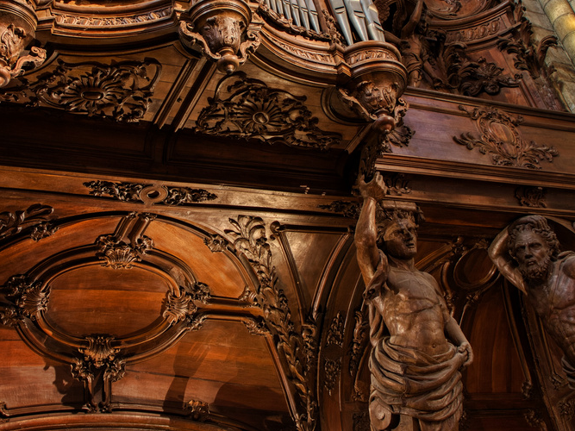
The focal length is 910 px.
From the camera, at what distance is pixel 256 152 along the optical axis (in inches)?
209

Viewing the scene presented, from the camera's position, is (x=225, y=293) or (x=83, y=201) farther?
(x=225, y=293)

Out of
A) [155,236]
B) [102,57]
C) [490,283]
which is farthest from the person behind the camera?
[490,283]

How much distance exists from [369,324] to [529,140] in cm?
187

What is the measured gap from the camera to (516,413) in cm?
723

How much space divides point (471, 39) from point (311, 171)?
9.00 ft

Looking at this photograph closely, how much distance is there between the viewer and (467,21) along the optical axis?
7622 mm

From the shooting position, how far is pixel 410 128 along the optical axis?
5866 mm

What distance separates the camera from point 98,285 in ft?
19.5

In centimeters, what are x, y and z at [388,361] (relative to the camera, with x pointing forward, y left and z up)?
(514, -56, -81)

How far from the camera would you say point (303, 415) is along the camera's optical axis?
20.9 feet

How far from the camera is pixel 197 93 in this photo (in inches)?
187

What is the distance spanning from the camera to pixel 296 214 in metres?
5.77

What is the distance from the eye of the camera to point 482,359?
23.7ft

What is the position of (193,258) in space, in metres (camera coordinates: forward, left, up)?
(5.99, 0.62, -0.28)

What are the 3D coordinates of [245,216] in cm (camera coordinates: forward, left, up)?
(571, 27, -1)

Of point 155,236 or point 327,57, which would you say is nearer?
point 327,57

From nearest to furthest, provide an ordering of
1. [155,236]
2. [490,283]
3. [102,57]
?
[102,57] < [155,236] < [490,283]

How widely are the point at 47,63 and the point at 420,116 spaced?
263 centimetres

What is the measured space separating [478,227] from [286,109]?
1.80 metres

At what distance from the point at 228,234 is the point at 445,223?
4.62 ft

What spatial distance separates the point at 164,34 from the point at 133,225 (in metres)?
1.58

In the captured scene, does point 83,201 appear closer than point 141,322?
Yes
